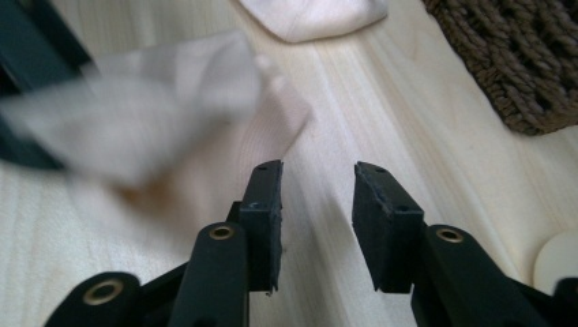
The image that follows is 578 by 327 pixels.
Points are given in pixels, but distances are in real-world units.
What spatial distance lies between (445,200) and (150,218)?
117 millimetres

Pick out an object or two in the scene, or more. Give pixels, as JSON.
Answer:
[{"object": "held cloth", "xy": [149, 102]}]

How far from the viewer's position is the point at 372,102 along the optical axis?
0.139 metres

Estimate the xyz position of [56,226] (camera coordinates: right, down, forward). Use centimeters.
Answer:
(-8.3, 2.3, 10.5)

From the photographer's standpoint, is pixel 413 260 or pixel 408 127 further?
pixel 408 127

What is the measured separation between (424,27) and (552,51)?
0.204ft

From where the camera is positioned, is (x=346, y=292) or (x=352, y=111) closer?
(x=346, y=292)

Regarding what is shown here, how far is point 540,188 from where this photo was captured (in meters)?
0.129

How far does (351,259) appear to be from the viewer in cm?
11.0

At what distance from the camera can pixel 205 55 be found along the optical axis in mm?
136

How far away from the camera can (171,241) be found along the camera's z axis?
0.107 meters

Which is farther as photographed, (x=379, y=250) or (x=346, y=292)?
(x=346, y=292)

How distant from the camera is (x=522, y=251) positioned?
0.117m

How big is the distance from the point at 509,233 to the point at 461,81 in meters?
0.076

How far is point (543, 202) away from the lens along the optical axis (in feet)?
0.416

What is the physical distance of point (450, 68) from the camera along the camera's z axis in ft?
0.494

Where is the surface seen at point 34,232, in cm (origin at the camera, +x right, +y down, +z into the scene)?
(-8.9, 2.4, 10.3)

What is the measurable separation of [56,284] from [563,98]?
7.70 inches
